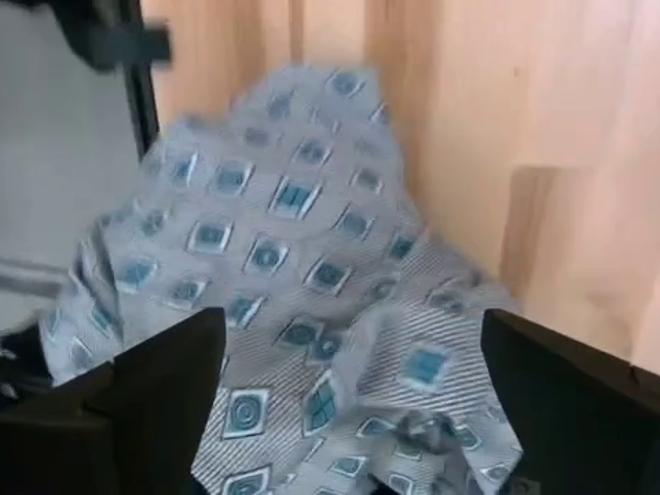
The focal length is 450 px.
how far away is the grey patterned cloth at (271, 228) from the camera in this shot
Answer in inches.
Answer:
7.5
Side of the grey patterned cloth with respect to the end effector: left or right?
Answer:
left
